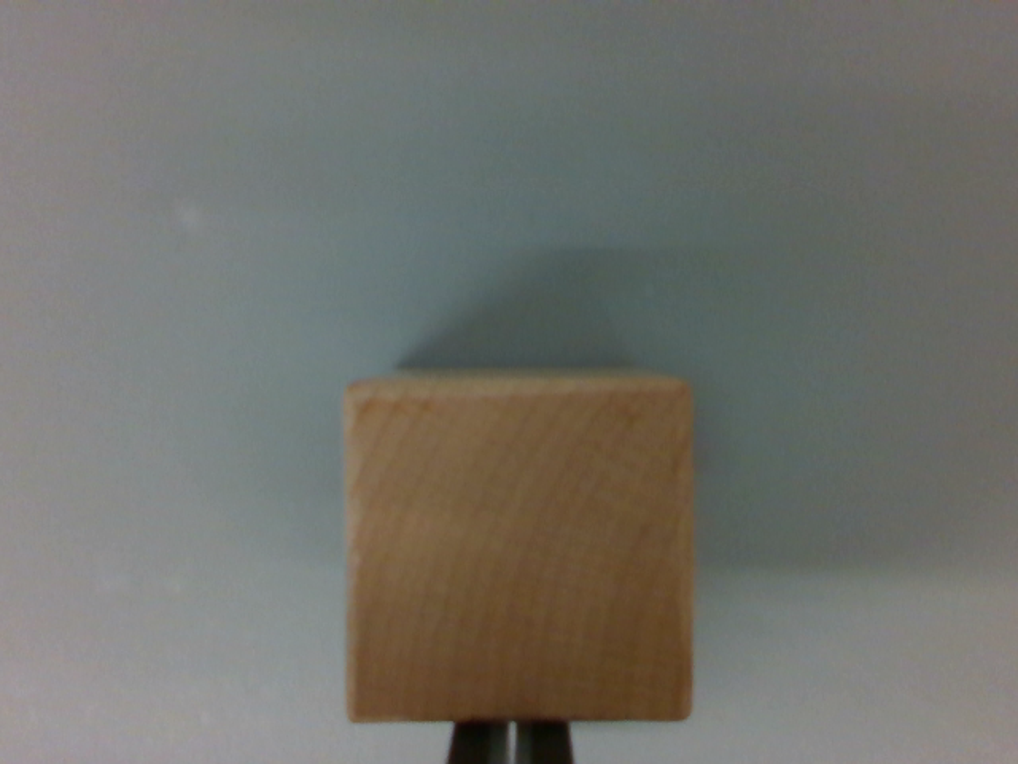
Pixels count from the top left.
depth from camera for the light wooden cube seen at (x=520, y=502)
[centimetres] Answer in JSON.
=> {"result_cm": 11.8}
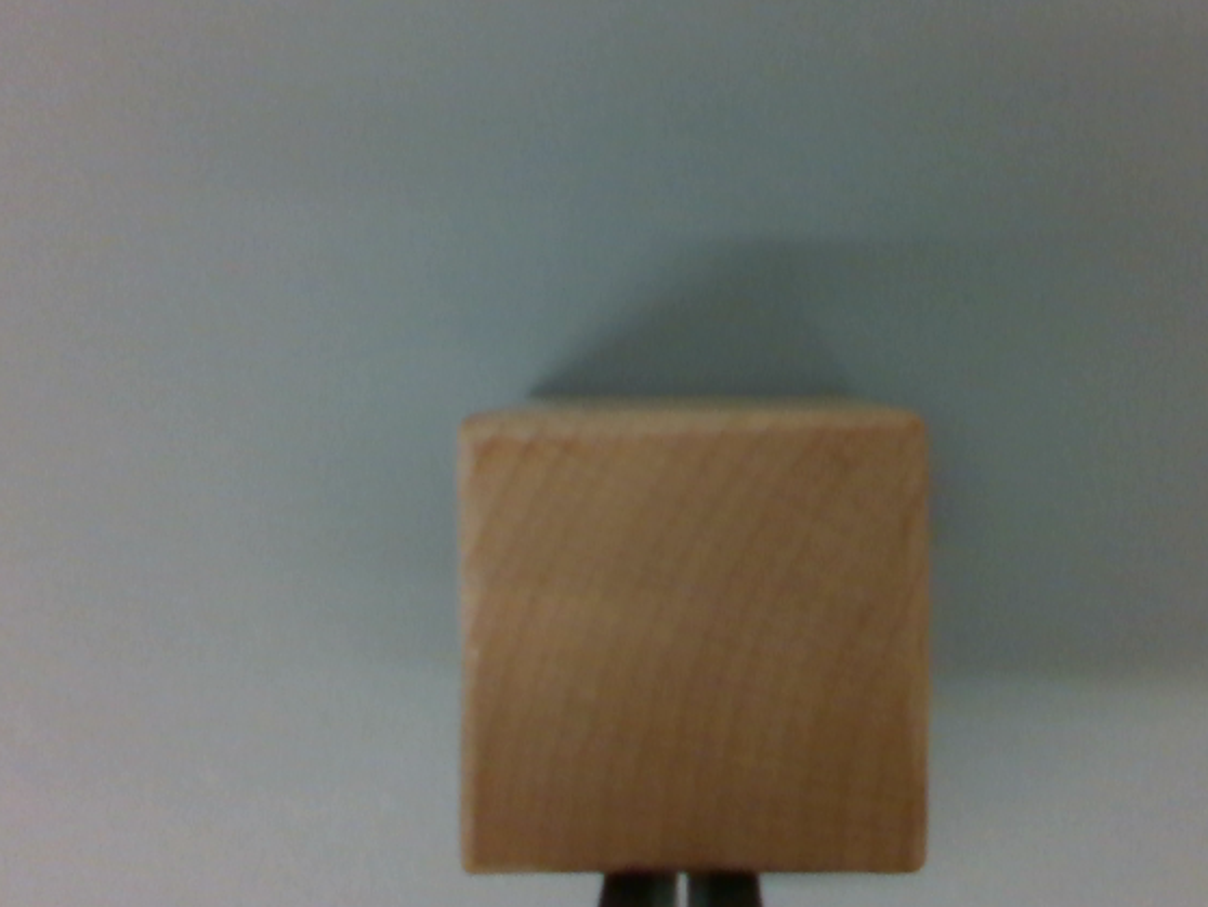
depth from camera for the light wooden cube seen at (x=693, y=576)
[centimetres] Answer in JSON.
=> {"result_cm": 11.8}
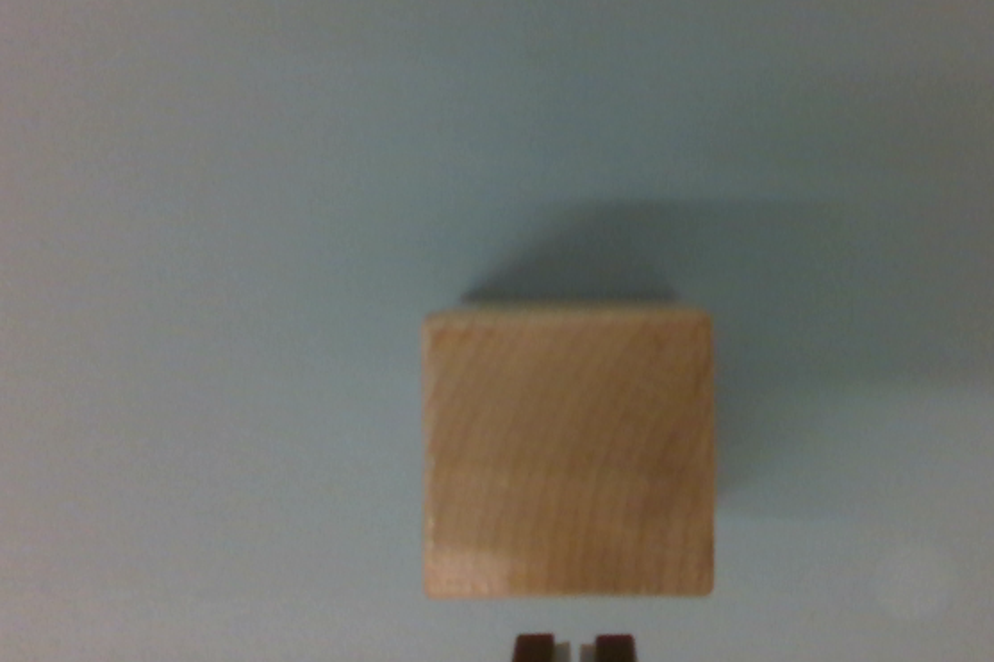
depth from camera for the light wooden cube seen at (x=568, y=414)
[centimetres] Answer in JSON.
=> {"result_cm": 16.2}
